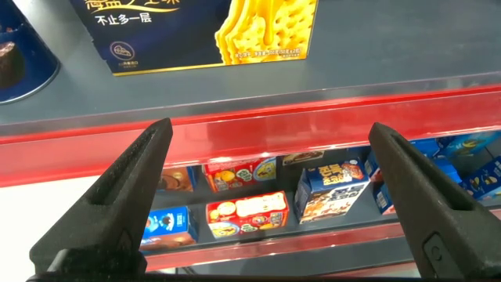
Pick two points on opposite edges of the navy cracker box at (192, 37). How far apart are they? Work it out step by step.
Actual span: about 15.3 cm
Opposite edges: (92, 37), (309, 37)
Apparent span = 309 - 92 = 217 px
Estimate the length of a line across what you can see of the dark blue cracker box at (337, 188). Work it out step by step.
Actual span: about 13.7 cm
Opposite edges: (295, 197), (368, 182)
Apparent span = sqrt((368 - 295)^2 + (197 - 182)^2) = 75 px
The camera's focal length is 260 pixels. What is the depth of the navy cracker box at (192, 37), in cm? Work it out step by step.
Depth = focal length * actual span / apparent span = 260 * 15.3 / 217 = 18.3 cm
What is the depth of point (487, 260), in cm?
6.4
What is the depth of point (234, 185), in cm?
54.8
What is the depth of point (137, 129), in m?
0.184
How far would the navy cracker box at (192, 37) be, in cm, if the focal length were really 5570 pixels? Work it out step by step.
Depth = focal length * actual span / apparent span = 5570 * 15.3 / 217 = 392.7 cm
